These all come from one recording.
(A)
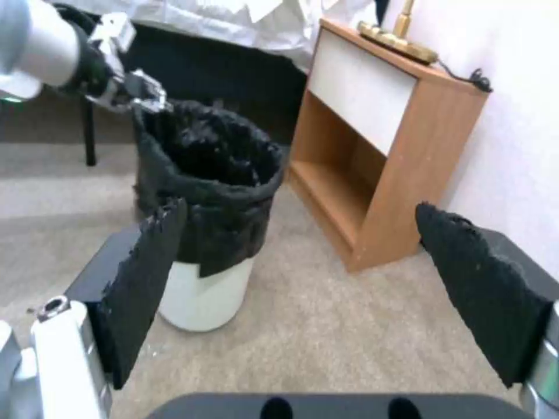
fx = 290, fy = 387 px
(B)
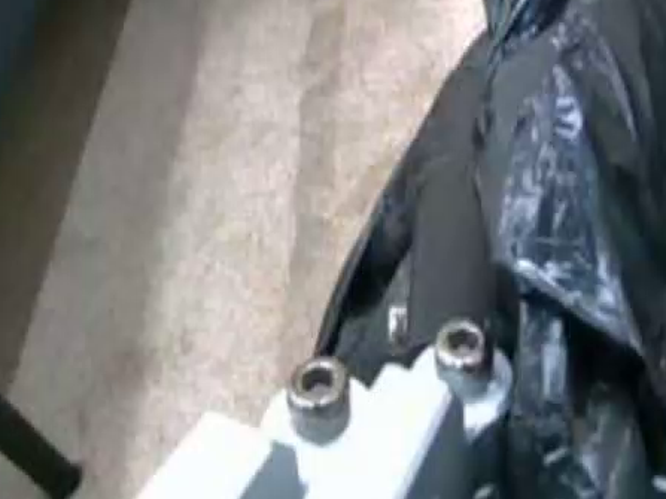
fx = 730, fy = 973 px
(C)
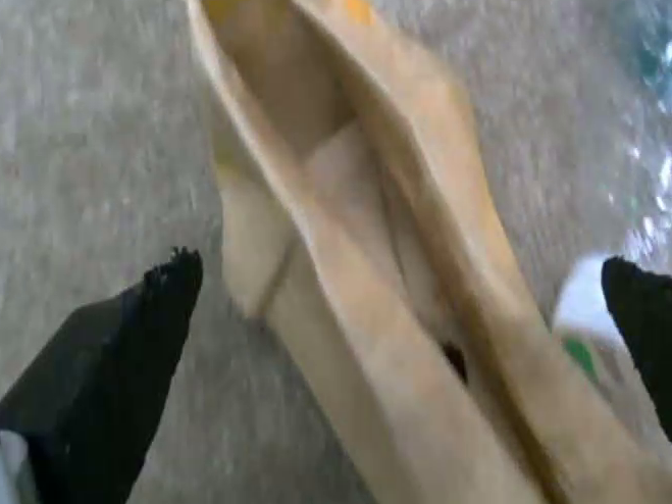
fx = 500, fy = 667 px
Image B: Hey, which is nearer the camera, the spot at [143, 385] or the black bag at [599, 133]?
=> Going with the black bag at [599, 133].
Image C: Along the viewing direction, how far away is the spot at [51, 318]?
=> It's about 13 centimeters away.
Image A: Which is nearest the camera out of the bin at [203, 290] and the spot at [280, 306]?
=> The bin at [203, 290] is closer.
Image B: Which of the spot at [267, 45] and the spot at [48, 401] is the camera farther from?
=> The spot at [267, 45] is deeper.
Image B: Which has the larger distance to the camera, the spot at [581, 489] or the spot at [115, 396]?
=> Farther: the spot at [115, 396]
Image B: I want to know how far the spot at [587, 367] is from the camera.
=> It's about 9 centimeters away.
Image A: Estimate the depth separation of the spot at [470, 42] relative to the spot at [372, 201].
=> Something like 13 centimeters.
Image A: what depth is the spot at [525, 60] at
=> It's about 75 centimeters away.
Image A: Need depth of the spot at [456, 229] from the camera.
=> That's 10 centimeters.
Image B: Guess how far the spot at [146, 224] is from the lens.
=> 82 centimeters.
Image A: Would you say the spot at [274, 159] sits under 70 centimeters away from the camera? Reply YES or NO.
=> YES
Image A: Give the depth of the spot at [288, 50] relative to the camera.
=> Looks like 87 centimeters.
